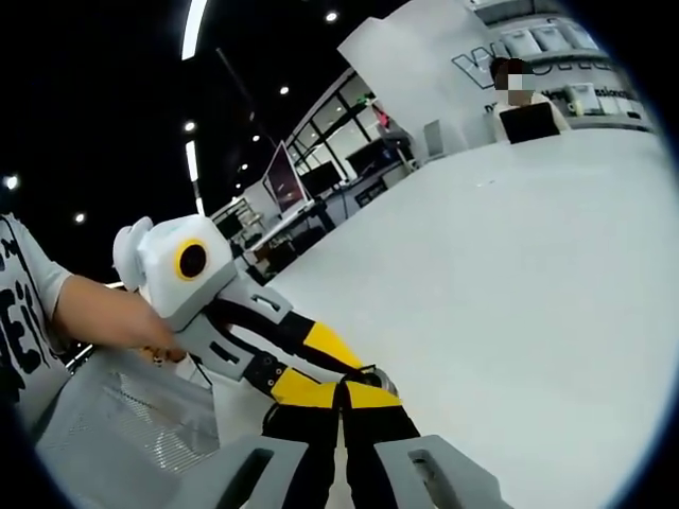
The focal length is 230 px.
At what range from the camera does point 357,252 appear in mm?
412

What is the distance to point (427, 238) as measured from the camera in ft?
1.005

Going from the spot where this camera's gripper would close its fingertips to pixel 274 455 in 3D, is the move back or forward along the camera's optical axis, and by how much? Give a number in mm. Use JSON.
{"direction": "back", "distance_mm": 81}

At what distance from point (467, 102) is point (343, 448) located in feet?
8.399

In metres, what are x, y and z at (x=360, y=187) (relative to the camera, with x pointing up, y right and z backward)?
(0.799, 0.183, -2.021)

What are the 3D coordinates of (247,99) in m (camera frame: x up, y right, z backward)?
(0.471, -0.255, -0.439)

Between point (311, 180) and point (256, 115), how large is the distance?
7.149ft

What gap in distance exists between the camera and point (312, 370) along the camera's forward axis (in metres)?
0.203

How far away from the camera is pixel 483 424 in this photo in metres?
0.083

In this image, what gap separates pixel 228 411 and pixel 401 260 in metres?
0.294

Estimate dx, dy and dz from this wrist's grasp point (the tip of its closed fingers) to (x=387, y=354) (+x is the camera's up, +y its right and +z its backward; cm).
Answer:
(-0.7, 3.4, -4.7)

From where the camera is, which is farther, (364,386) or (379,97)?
(379,97)

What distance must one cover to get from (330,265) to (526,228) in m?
0.336

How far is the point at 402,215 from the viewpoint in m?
0.451

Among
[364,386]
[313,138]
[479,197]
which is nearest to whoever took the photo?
[364,386]

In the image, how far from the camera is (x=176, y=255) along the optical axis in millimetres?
118

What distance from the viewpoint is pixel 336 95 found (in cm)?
285.5

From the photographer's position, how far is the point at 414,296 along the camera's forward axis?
0.711 ft

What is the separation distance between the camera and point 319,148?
3.768 meters

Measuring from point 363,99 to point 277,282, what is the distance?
3.415 meters

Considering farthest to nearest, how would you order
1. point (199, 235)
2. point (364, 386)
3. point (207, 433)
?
1. point (207, 433)
2. point (199, 235)
3. point (364, 386)

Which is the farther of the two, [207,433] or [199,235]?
[207,433]

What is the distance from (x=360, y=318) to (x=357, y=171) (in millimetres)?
3424

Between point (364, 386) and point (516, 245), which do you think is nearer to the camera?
point (364, 386)

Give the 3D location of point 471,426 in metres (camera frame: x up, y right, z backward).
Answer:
(-0.086, 0.072, -0.086)

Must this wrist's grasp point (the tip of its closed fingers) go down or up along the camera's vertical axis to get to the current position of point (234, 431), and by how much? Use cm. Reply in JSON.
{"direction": "down", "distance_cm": 10.3}

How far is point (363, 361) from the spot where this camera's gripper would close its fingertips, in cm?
6.0
